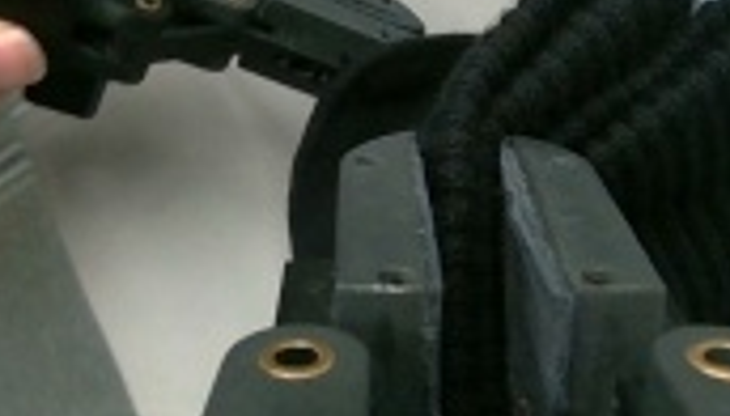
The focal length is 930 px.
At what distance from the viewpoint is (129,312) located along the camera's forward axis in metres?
0.237

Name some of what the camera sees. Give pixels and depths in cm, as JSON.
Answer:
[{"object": "black knitted sock", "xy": [672, 129], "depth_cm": 12.1}]

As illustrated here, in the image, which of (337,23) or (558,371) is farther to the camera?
(337,23)

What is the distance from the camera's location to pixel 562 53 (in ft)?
0.406

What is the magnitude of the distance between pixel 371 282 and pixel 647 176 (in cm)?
5.7

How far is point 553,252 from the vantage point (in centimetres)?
8.3

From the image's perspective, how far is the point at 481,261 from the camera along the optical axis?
10.7 centimetres

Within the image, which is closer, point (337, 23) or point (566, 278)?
point (566, 278)

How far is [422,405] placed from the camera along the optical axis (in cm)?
8.1

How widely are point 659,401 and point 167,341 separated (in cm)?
17.6

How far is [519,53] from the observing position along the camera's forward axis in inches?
4.95

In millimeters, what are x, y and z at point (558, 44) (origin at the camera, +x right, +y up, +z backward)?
(27, 23, -126)

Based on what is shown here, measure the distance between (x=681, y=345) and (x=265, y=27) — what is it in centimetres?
15.8

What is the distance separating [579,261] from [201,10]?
13.9 centimetres

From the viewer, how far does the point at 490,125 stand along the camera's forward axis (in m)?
0.119

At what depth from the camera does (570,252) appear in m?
0.082

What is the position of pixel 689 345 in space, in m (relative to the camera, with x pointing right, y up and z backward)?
(0.025, -0.010, -0.071)
